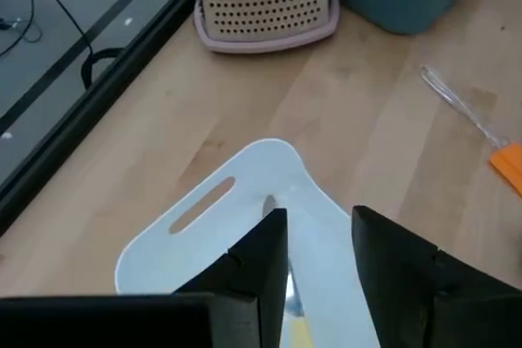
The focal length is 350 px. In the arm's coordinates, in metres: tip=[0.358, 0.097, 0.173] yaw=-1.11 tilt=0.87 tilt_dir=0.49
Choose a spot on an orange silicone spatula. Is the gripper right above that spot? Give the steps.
Orange silicone spatula: pixel (511, 159)
Spot straight below the gripper: (306, 299)
Offset right in the picture ~ 0.186 m
Offset up in the picture ~ 0.113 m
Picture right, in the arm's axes = (cos(yaw), sin(yaw)) = (cos(-1.11), sin(-1.11)) = (0.445, -0.896)
Picture up, in the arm's axes = (-sin(yaw), cos(yaw)) = (0.896, 0.445)
Move = offset right * picture right + offset up * picture up = 0.186 * (0.445, -0.896) + 0.113 * (0.896, 0.445) = (0.184, -0.116) m
New position = tip + move = (0.358, 0.097) + (0.184, -0.116) = (0.542, -0.019) m
Distance to move = sqrt(0.184**2 + (-0.116)**2) = 0.218 m
Lined up (within 0.02 m)? 0.218 >= 0.02, so no
